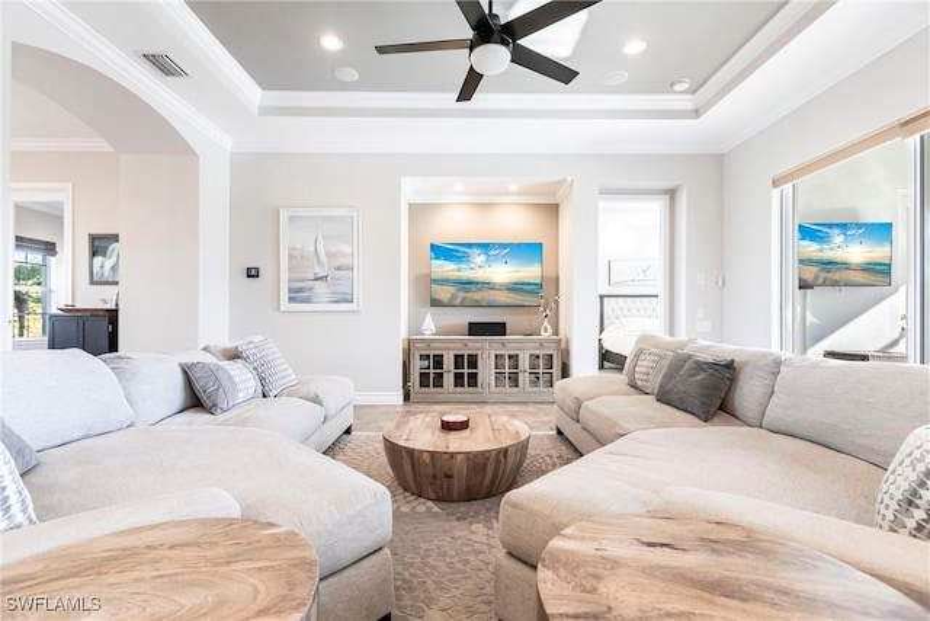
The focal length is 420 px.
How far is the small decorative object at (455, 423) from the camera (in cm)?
242.2
